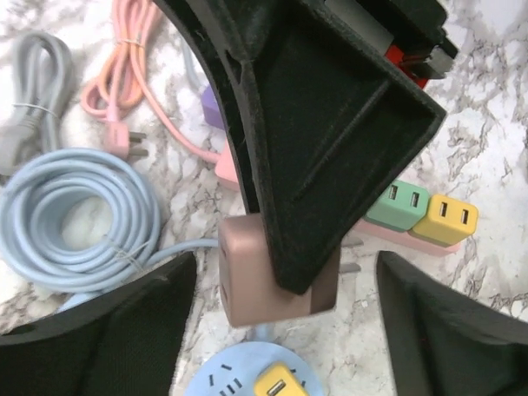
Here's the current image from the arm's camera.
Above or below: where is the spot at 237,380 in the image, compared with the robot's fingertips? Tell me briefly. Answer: In the image, the spot at 237,380 is below the robot's fingertips.
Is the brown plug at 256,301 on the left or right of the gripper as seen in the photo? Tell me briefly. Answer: From the hand's current position, the brown plug at 256,301 is to the left.
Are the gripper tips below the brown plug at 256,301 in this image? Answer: No.
